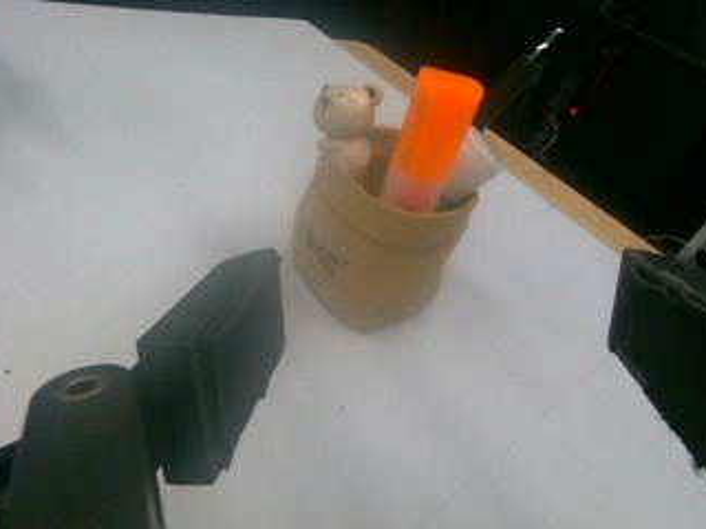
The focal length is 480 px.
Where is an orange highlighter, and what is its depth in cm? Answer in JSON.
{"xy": [446, 93], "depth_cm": 17.0}
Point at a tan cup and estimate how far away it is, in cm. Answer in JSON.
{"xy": [373, 247], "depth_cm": 21.0}
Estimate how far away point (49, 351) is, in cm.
18.7
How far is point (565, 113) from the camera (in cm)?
190.6
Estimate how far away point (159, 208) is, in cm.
26.6
